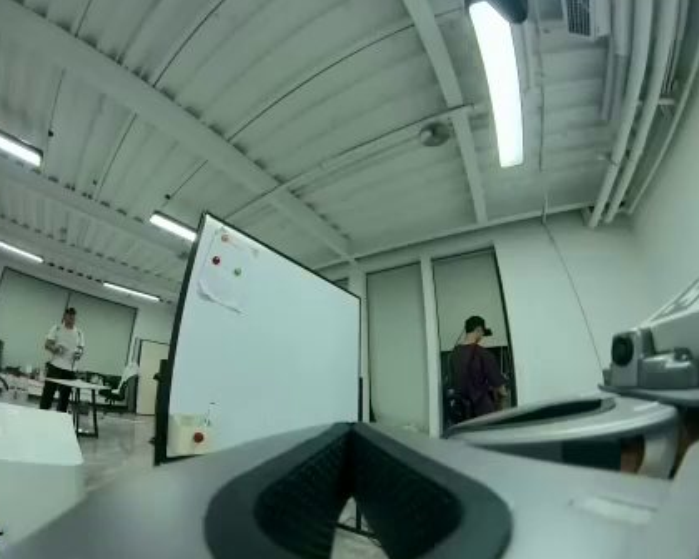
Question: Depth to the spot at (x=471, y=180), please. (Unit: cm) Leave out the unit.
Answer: 183.9

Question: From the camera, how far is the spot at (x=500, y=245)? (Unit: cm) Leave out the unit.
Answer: 236.9

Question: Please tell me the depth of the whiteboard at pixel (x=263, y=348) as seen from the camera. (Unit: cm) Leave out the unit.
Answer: 95.5

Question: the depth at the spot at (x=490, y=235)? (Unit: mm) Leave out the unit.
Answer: 2462

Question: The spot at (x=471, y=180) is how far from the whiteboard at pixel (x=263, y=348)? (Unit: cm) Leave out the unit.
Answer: 191.4

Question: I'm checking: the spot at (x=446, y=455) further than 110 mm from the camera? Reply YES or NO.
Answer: NO

